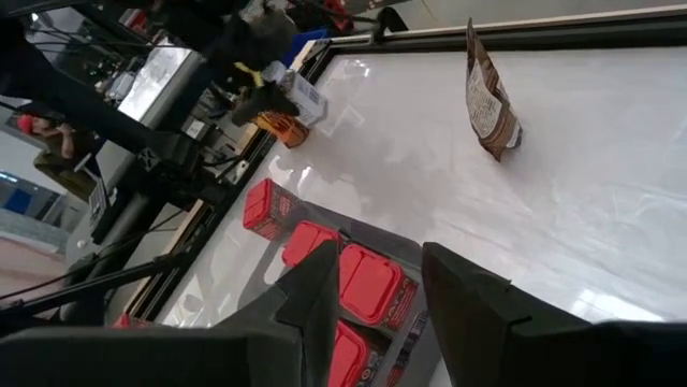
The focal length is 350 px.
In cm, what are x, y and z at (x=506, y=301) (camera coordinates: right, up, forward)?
(3.1, -2.0, 6.7)

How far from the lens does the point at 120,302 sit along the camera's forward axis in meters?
0.784

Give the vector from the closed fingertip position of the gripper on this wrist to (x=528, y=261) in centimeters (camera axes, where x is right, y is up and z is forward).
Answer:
(13.8, -3.6, 17.4)

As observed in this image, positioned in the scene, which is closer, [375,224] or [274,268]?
[274,268]

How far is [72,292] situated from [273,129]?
43.7cm

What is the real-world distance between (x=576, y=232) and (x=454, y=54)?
0.300 meters

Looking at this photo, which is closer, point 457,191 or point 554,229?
point 554,229

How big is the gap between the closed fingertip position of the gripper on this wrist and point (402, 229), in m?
0.280

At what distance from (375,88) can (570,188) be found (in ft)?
1.124

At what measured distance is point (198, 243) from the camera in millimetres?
673

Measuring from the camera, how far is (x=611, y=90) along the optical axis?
30.8cm

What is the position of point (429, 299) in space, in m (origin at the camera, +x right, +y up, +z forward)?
(0.023, -0.029, 0.096)

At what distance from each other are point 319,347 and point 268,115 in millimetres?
544

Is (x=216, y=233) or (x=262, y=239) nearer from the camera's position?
(x=262, y=239)

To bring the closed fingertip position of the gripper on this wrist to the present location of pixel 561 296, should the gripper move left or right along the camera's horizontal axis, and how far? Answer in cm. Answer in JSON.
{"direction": "right", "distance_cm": 14.9}

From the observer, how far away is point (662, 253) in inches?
9.13

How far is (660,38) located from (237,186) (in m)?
0.632

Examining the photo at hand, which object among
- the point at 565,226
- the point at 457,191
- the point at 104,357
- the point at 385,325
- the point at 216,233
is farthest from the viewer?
the point at 216,233

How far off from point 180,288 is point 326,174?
1.241 feet

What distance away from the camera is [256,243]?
1.845 feet

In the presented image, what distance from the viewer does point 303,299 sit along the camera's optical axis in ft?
0.220

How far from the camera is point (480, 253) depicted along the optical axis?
0.314m

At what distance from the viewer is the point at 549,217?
29.0cm

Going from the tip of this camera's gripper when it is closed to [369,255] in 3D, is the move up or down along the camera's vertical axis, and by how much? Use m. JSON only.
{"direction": "down", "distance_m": 0.029}

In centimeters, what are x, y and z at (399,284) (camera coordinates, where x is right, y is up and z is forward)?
(3.8, -6.5, 25.3)

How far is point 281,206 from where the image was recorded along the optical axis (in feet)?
1.489

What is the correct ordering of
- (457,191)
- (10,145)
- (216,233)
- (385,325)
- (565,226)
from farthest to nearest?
(10,145) > (216,233) > (457,191) > (565,226) > (385,325)
